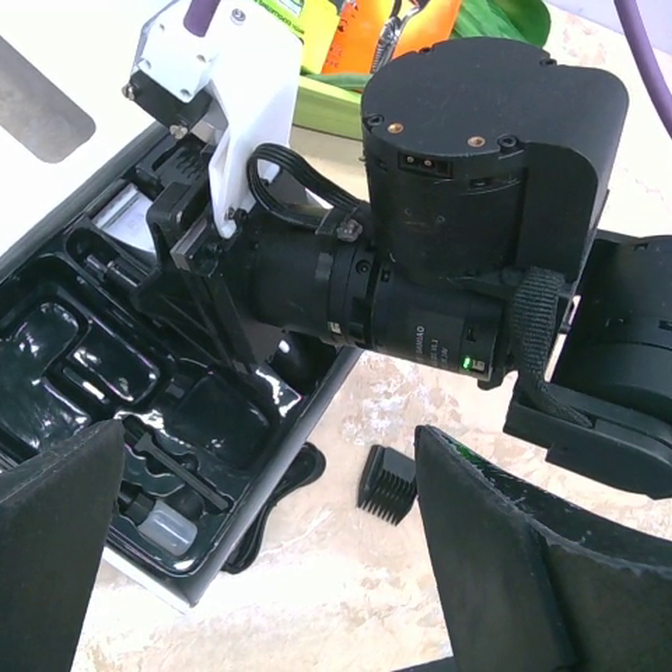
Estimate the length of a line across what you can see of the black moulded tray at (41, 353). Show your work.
True size: about 21.1 cm
Edges: (13, 250), (293, 457)
Apparent size = sqrt((293 - 13)^2 + (457 - 250)^2) = 348 px
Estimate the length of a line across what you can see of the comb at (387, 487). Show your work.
True size: about 5.3 cm
Edges: (377, 515), (401, 452)
Apparent size = sqrt((401 - 377)^2 + (515 - 452)^2) = 67 px
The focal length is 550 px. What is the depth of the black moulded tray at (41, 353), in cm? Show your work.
Depth = focal length * true size / apparent size = 550 * 21.1 / 348 = 33.3 cm
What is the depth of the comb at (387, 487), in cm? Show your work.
Depth = focal length * true size / apparent size = 550 * 5.3 / 67 = 43.5 cm
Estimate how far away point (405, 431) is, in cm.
46.4
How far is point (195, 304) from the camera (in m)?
0.256
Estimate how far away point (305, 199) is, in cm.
26.2
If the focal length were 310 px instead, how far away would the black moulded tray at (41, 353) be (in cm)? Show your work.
Depth = focal length * true size / apparent size = 310 * 21.1 / 348 = 18.8 cm
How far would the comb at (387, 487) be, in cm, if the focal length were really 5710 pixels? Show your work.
Depth = focal length * true size / apparent size = 5710 * 5.3 / 67 = 451.7 cm
